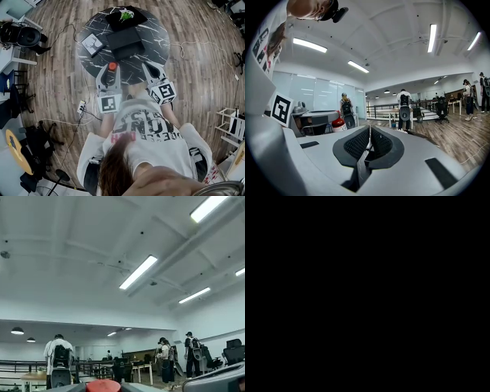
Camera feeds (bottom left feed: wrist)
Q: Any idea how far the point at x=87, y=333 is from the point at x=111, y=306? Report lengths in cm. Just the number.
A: 212.9
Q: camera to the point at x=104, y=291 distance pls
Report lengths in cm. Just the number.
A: 436.8
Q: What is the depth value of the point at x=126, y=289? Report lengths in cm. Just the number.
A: 479.2
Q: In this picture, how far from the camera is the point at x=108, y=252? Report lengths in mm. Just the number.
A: 3253
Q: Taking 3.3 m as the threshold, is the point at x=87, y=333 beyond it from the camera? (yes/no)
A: Yes.
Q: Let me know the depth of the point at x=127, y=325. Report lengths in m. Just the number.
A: 4.222
